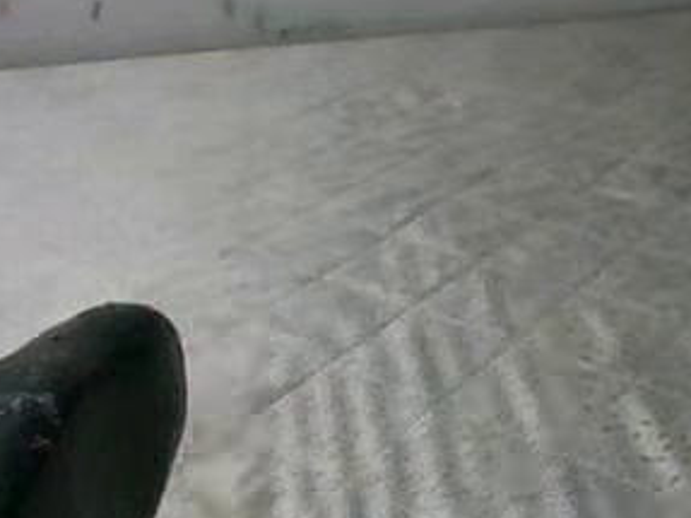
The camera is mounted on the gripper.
Of pixel (217, 343) and pixel (432, 61), is the latter farther from the camera? Return a boolean.
Answer:
True
Work out how far pixel (675, 186) is from the camera's viewpoint.
Answer:
About 928 mm.
Camera-to-pixel (78, 143) range?
Answer:
About 1129 mm.
Pixel (78, 143) is how far from pixel (388, 121)?
Answer:
About 349 mm.
